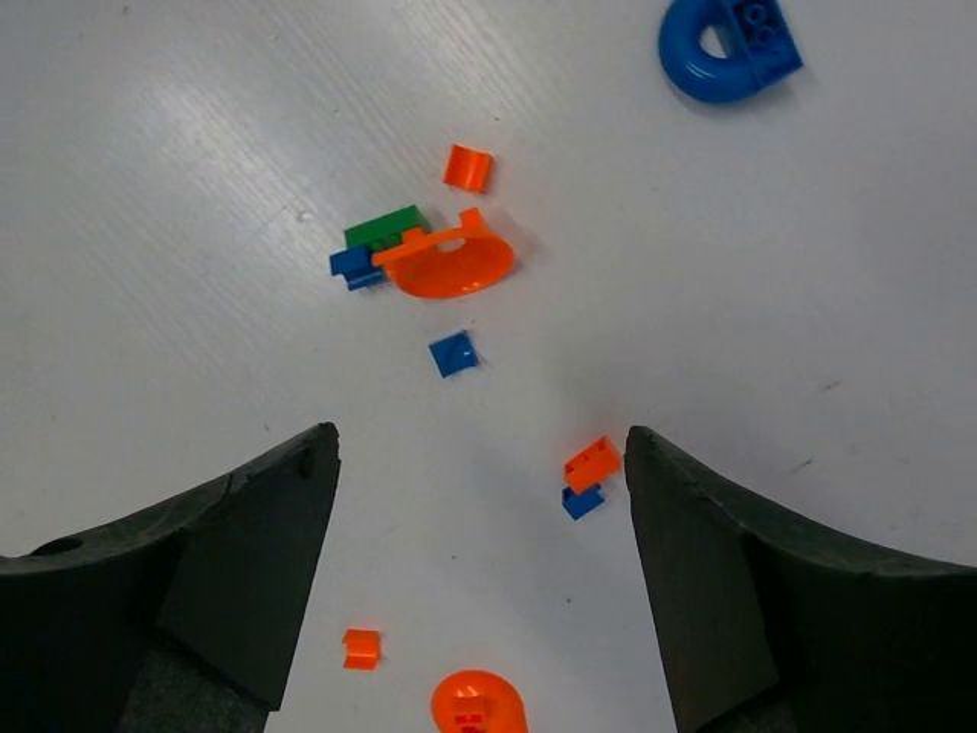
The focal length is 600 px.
- L/R offset to the green brick: Left 42 mm
